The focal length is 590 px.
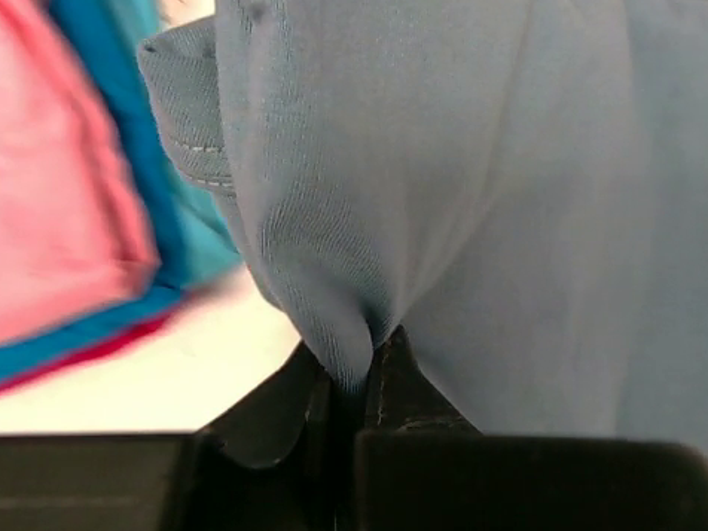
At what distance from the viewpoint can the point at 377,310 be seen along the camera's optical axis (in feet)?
0.387

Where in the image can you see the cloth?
(513, 192)

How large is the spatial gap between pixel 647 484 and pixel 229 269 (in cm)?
30.4

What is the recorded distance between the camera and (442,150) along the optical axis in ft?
0.454

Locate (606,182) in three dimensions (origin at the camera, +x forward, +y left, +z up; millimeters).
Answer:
(233, -103, 34)

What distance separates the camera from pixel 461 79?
0.139m

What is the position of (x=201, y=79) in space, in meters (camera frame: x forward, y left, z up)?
(0.122, 0.031, 0.038)

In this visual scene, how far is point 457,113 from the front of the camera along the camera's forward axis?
0.459 feet

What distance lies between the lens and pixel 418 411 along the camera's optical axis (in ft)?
0.284

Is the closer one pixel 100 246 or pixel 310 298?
pixel 310 298

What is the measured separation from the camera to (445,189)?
0.141 metres

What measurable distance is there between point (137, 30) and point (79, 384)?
214 mm

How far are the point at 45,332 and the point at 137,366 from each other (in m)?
0.074

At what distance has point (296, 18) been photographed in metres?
0.113

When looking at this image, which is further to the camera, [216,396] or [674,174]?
[216,396]

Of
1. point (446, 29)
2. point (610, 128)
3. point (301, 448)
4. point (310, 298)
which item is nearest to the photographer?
point (301, 448)

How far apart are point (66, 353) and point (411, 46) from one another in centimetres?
25.1

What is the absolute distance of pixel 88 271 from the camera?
24.1cm
